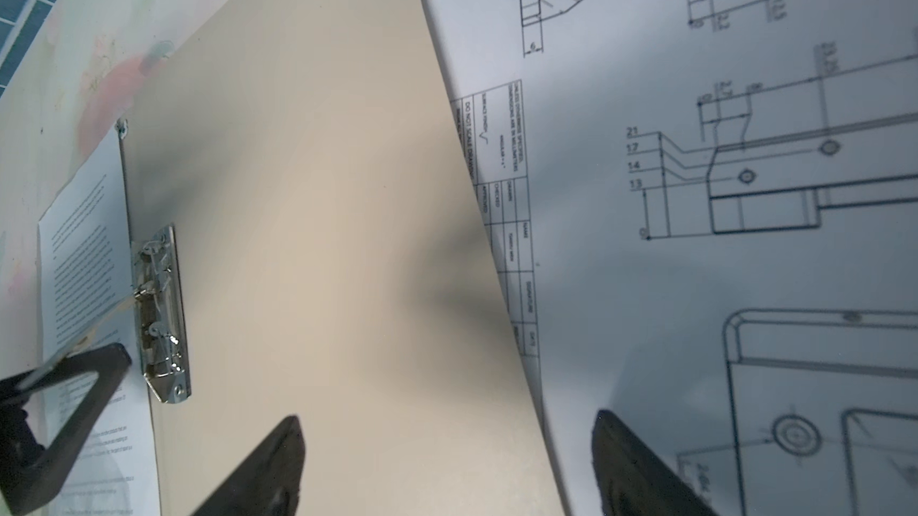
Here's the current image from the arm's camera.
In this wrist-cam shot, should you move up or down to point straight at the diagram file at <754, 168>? up
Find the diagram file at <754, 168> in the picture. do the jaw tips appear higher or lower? lower
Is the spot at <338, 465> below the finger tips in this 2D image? yes
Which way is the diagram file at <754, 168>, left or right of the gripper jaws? right
